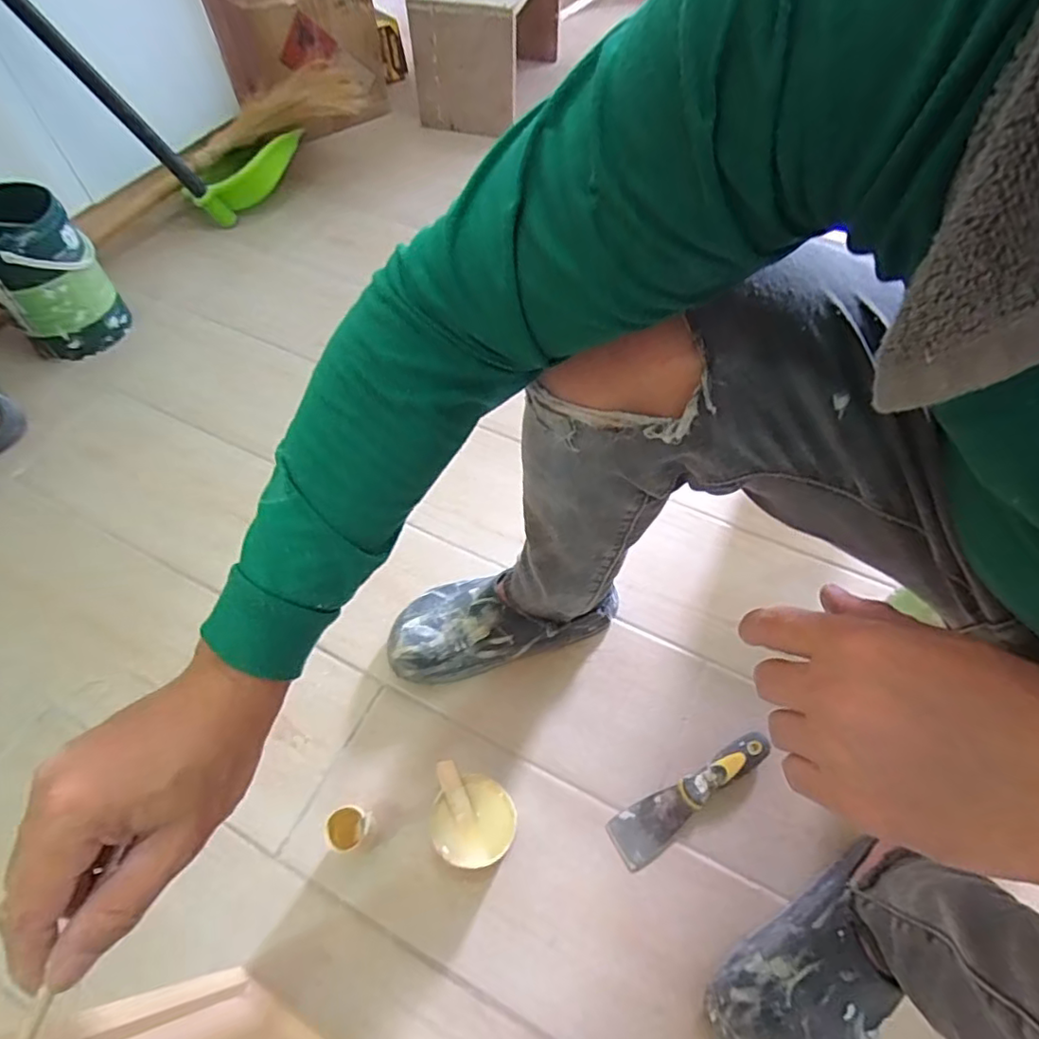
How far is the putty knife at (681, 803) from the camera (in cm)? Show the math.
Edge pixels: (616, 850), (770, 746)
Actual size across the line of sight ≈ 19.6 cm
Size in the image = √((770 - 616)² + (850 - 746)²) = 186 px
Focal length ≈ 580 px
Depth = focal length × actual size / size in the image = 580 × 19.6 / 186 = 61.1 cm
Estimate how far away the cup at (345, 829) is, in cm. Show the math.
Edge pixels: (347, 805), (347, 852)
Actual size across the line of sight ≈ 4.7 cm
Size in the image = 852 - 805 = 47 px
Depth = focal length × actual size / size in the image = 580 × 4.7 / 47 = 58.0 cm
